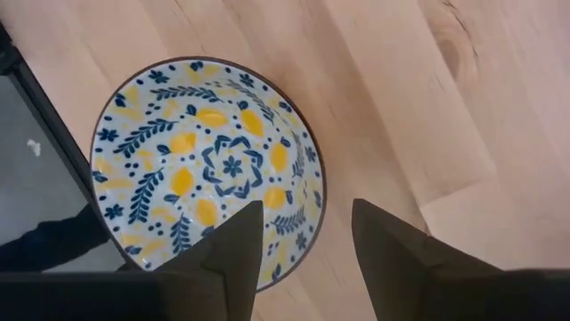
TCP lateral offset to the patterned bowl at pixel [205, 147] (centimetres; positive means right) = -5.9
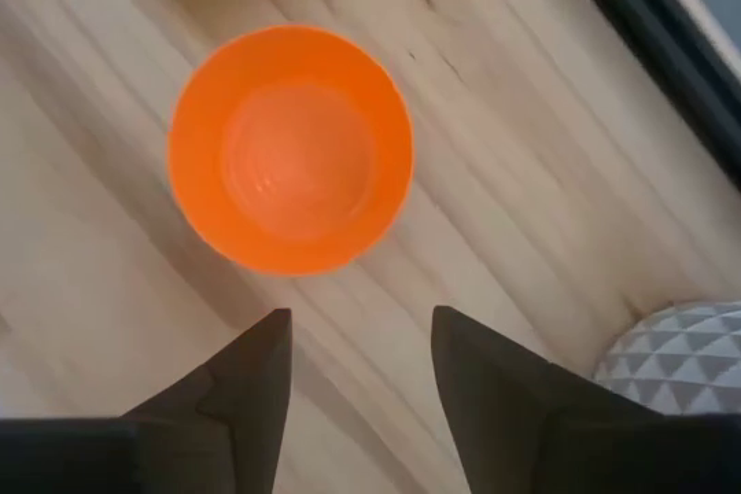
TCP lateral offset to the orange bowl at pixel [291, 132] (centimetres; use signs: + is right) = -2.9
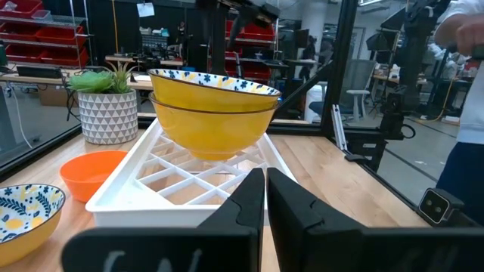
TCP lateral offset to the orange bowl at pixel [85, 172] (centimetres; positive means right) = -29.1
